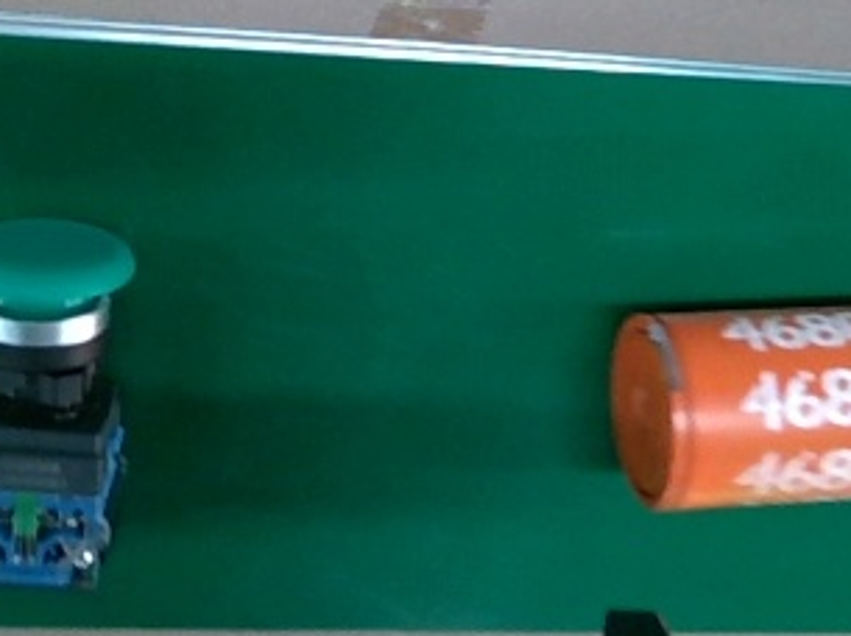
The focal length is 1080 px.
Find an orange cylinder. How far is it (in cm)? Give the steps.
Location: (821, 408)
Opposite edges: (818, 308), (827, 497)
Size in pixels = sqrt((827 - 818)**2 + (497 - 308)**2) = 189 px
Real size ~ 4.3 cm
Distance = focal length * real size / size in pixels = 1080 * 4.3 / 189 = 24.6 cm
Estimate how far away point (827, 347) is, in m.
0.24
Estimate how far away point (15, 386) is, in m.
0.22
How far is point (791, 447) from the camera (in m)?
0.23
